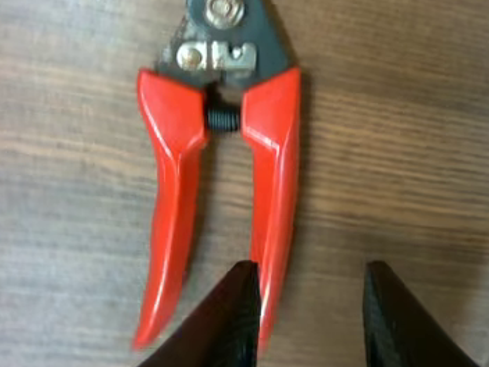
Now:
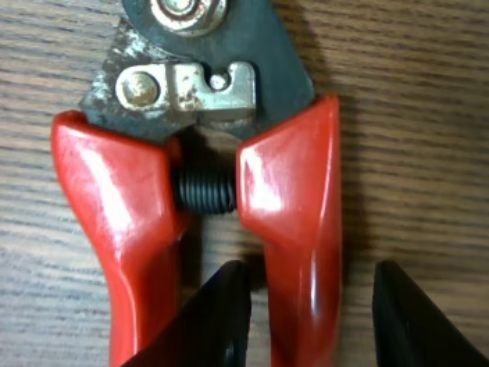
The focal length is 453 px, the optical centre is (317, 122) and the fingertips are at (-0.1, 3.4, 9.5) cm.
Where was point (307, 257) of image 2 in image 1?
[278, 158]
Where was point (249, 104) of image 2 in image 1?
[251, 67]
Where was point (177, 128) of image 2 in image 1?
[209, 81]
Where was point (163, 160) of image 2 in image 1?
[200, 98]
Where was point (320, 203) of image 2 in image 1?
[287, 127]
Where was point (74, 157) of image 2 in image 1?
[149, 92]
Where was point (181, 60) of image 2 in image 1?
[216, 40]
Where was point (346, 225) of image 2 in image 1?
[302, 151]
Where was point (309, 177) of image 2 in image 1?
[282, 111]
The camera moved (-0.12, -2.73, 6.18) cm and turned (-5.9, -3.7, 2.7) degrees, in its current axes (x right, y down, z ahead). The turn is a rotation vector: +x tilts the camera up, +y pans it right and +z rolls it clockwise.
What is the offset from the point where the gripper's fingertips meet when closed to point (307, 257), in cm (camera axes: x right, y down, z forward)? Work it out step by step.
Same point in image 1: (278, 158)
Lens distortion: small
With the camera's turn undone = (278, 158) rotated by (5.9, 3.7, -2.7) degrees = (308, 112)
Disparity in y = 112 - 257 = -145 px
Pixels from centre = 112 - 122 = -10 px
Depth = (focal length * move down - pixels from centre * move ahead) / disparity = (453 * (-2.73) - (-10) * 6.18) / (-145) = (-1236.69 - (-61.8)) / (-145) = -1174.89 / (-145) = 8.1 cm
Right of the camera = (x - centre x) * depth / focal length = (307 - 317) * 8.1 / 453 = -0.2 cm
Down from the camera = (y - centre y) * depth / focal length = (257 - 122) * 8.1 / 453 = 2.4 cm
Offset = (right, down, depth) - fingertips = (-0.2, 2.4, 8.1) - (-0.1, 3.4, 9.5) = (-0.1, -1.0, -1.4) cm
Is that point where the fingertips would close? maybe
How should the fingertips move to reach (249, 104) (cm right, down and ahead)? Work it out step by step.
Same point in image 1: (251, 67)
Lens distortion: small
With the camera's turn undone = (251, 67) rotated by (5.9, 3.7, -2.7) degrees = (276, 22)
Disparity in y = 22 - 104 = -82 px
Pixels from centre = 22 - 122 = -100 px
Depth = (focal length * move down - pixels from centre * move ahead) / disparity = (453 * (-2.73) - (-100) * 6.18) / (-82) = (-1236.69 - (-618)) / (-82) = -618.69 / (-82) = 7.5 cm
Right of the camera = (x - centre x) * depth / focal length = (249 - 317) * 7.5 / 453 = -1.1 cm
Down from the camera = (y - centre y) * depth / focal length = (104 - 122) * 7.5 / 453 = -0.3 cm
Offset = (right, down, depth) - fingertips = (-1.1, -0.3, 7.5) - (-0.1, 3.4, 9.5) = (-1.0, -3.7, -2.0) cm
Is that point where the fingertips would close? no
